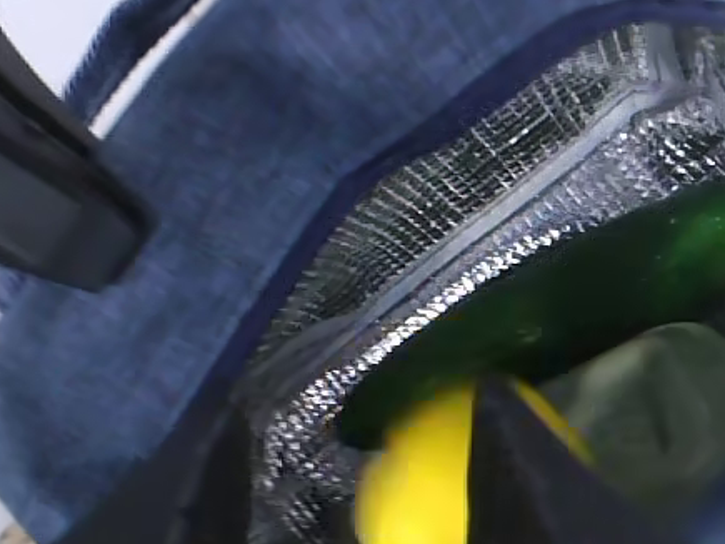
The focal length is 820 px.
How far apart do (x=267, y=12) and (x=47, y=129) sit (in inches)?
1.97

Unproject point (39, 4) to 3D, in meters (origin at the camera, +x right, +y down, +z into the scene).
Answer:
(-0.451, -0.373, 1.144)

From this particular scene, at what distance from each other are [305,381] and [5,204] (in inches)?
7.85

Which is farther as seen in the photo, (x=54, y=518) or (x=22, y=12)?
(x=22, y=12)

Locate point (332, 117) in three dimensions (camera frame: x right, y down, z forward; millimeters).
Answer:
(-6, -30, 159)

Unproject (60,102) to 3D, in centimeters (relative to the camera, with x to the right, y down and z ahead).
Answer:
(-6.2, -3.5, 16.8)

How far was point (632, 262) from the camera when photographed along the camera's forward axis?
0.296m

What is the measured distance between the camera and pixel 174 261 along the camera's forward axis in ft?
0.580

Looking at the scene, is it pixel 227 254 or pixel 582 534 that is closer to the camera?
pixel 582 534

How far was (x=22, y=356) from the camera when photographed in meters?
0.180

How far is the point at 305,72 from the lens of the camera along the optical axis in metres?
0.155

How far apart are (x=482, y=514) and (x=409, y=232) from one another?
0.696ft

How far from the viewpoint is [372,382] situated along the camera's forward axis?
0.330 metres

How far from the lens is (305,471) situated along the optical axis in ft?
1.156

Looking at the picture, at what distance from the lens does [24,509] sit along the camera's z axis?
0.621ft

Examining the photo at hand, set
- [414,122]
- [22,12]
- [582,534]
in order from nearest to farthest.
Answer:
[582,534]
[414,122]
[22,12]

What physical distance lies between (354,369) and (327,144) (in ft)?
0.618

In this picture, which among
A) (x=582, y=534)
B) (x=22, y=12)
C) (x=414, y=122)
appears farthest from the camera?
(x=22, y=12)

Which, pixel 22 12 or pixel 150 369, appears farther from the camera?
pixel 22 12

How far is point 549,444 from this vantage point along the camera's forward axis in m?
0.097

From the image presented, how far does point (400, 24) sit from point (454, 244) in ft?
0.569

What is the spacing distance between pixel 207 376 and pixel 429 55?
0.086 metres

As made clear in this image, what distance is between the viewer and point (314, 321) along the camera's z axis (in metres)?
0.328
